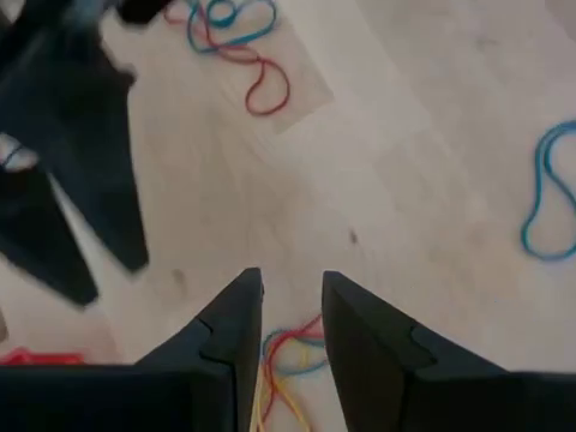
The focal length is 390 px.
the surface at (166, 115) or the surface at (567, 137) farther away	surface at (166, 115)
d(the surface at (478, 198), the surface at (333, 175)) (cm)	9
the surface at (273, 281) or the surface at (251, 300) farther away	surface at (273, 281)
the surface at (333, 175) distance from lens (cm)	27
the surface at (478, 198) distance to camera (cm)	25
distance camera to the surface at (474, 76) (cm)	26
